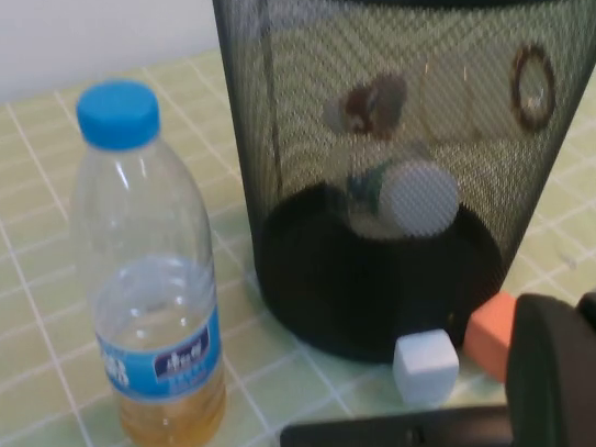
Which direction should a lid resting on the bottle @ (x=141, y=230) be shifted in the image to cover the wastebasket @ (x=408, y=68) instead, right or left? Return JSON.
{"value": "right"}
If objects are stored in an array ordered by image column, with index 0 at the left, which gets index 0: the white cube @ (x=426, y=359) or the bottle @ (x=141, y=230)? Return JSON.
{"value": "the bottle"}
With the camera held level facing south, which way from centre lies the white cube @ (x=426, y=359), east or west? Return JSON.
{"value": "west"}
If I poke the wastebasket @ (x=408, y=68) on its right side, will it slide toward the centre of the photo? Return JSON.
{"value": "yes"}
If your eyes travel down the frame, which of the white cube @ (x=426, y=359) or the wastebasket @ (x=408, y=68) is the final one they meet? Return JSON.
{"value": "the white cube"}
